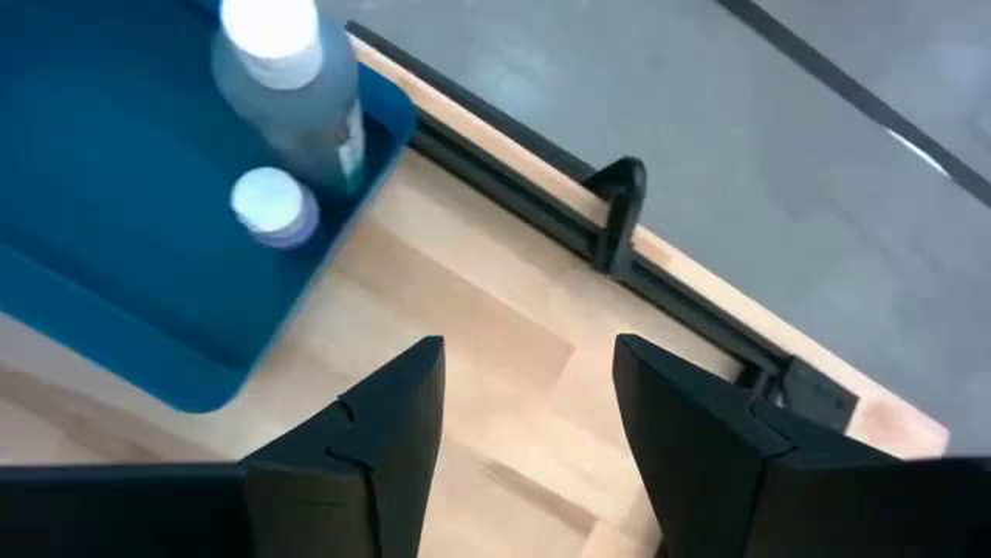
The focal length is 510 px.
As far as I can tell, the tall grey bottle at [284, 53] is 15.2 cm from the camera.
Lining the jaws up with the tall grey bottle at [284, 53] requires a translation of 7.4 cm to the left and 6.5 cm up.
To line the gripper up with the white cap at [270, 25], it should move 7.8 cm to the left and 7.3 cm up.
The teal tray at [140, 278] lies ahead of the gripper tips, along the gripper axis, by 17.0 cm.
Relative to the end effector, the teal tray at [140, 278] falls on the left.
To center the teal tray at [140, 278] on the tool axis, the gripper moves 21.2 cm to the left and 4.6 cm down.
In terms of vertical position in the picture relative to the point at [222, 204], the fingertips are further down.
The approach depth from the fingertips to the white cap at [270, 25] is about 7.2 cm.
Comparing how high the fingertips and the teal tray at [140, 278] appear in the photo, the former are lower.
